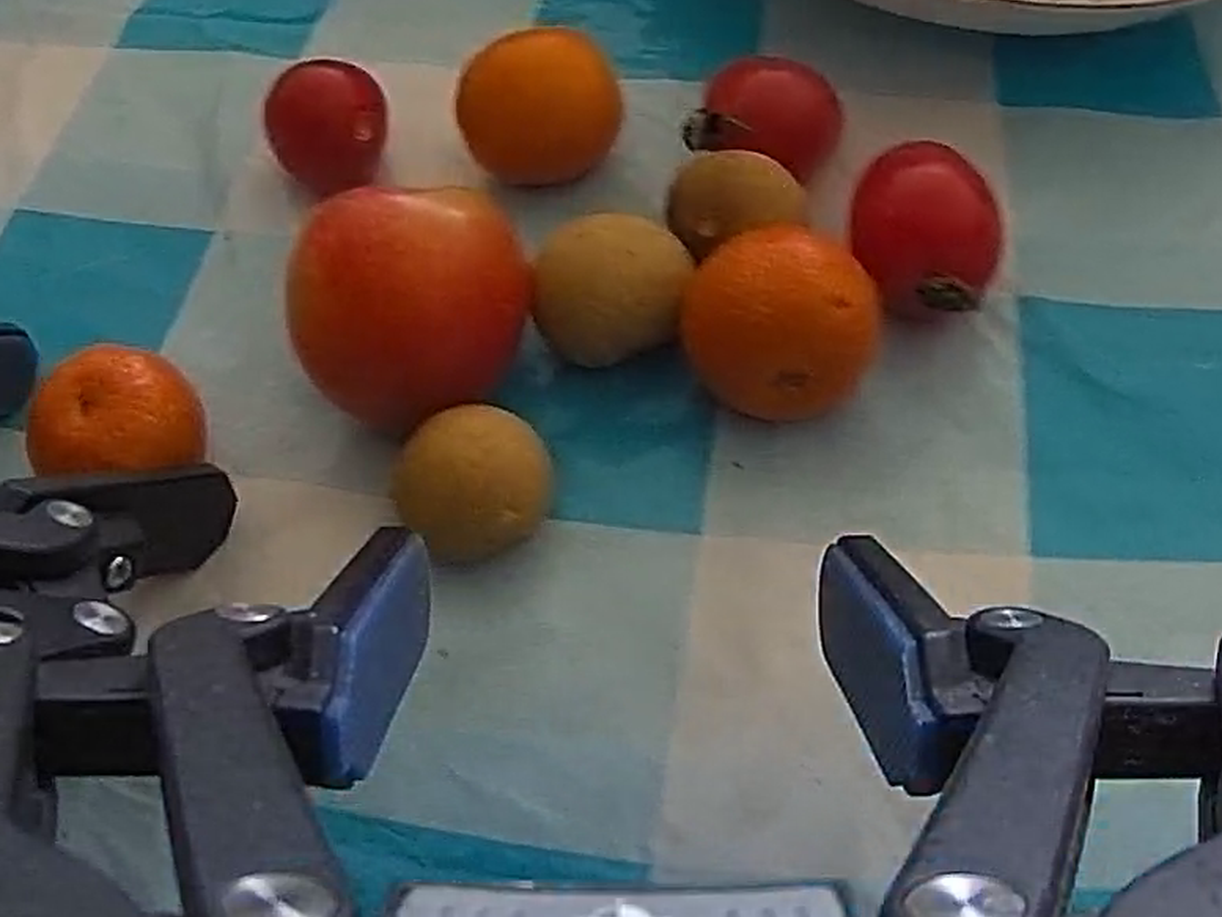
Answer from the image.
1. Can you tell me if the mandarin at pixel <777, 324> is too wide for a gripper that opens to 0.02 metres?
Yes
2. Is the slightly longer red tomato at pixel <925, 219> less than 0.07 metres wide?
Yes
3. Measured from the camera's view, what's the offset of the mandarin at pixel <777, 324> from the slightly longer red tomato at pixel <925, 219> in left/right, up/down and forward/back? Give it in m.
0.029 metres to the left, 0.018 metres down, 0.015 metres back
